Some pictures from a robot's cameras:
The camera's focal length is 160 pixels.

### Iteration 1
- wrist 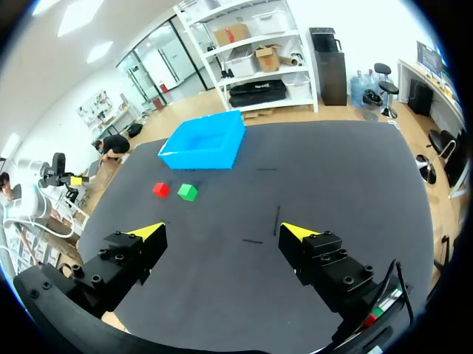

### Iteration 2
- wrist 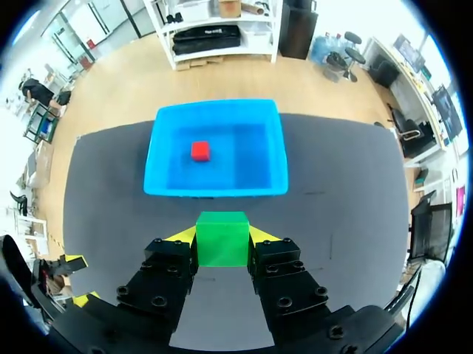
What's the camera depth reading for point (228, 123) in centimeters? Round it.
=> 32cm
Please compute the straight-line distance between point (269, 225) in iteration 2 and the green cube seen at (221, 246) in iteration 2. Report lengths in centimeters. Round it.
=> 20cm
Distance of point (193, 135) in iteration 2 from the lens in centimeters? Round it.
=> 32cm
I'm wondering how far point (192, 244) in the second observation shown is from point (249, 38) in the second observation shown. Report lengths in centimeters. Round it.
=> 171cm
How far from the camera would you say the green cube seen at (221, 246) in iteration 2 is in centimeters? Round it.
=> 9cm
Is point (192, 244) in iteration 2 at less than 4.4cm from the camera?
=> no
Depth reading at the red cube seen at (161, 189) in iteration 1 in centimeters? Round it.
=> 40cm
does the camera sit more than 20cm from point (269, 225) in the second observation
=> yes
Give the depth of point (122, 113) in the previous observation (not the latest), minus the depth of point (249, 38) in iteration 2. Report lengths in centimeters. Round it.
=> 250cm
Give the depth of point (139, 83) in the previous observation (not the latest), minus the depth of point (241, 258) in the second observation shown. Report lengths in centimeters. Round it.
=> 348cm
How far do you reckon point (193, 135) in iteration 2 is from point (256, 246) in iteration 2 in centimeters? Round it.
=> 29cm
